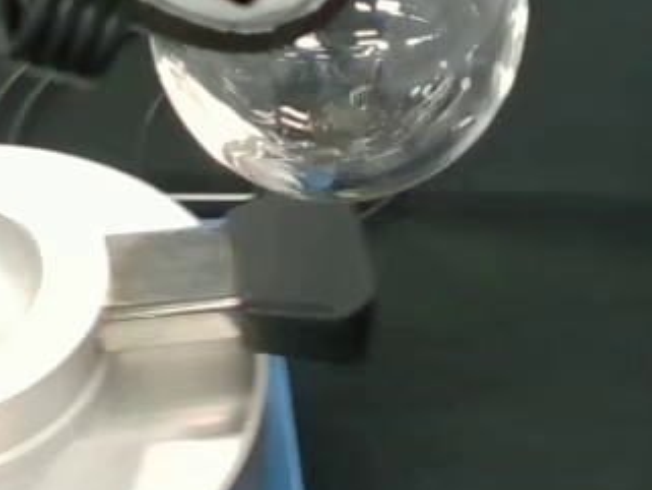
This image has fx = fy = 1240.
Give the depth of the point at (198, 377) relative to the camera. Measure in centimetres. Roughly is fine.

The point at (198, 377) sits about 29 centimetres away.

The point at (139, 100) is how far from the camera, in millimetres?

The point at (139, 100) sits about 481 millimetres away.

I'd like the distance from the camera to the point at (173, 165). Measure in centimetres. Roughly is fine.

Roughly 46 centimetres.

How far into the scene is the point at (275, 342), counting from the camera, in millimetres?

Its depth is about 277 millimetres.

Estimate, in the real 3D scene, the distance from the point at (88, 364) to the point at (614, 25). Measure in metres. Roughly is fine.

It's about 0.34 metres.

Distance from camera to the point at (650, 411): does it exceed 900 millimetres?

No.

